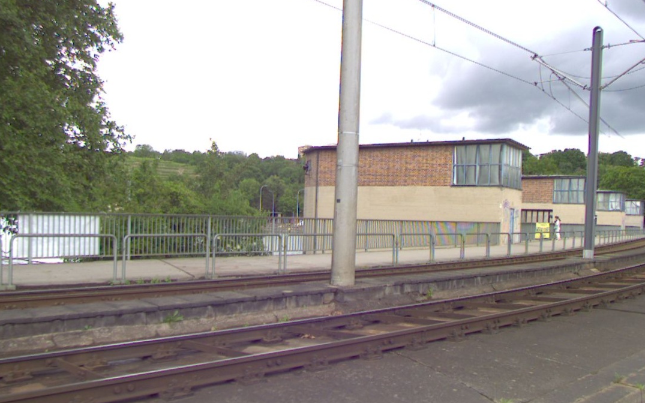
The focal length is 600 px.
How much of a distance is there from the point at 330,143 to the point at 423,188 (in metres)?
6.71

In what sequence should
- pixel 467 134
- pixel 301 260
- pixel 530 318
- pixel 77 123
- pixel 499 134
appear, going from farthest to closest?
pixel 467 134 > pixel 499 134 > pixel 77 123 > pixel 301 260 > pixel 530 318

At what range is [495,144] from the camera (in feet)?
109

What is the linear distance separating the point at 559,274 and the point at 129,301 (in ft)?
38.6

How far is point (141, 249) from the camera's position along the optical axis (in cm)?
1738

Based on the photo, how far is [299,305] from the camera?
8.87 m

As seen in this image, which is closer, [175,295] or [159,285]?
[175,295]

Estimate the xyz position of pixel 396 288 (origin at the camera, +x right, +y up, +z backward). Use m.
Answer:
(1.28, -1.46, -10.52)

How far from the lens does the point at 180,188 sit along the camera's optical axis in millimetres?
16873

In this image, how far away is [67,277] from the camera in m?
11.3

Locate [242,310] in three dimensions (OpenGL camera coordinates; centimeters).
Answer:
(-112, -146, -814)

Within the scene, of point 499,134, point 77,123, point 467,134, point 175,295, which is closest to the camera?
point 175,295

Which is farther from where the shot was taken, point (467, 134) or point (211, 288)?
point (467, 134)

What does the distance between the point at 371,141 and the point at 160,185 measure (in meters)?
21.0

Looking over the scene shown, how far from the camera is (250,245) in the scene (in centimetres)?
1797

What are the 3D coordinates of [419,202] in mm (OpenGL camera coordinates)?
(5551, -53, -35209)

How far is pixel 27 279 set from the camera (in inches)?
430

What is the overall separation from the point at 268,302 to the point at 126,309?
2182 millimetres

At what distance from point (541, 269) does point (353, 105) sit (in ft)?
25.0

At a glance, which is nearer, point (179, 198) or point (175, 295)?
point (175, 295)

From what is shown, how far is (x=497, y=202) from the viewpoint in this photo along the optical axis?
3352 centimetres

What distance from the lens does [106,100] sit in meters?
34.7

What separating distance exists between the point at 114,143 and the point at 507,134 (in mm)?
21681
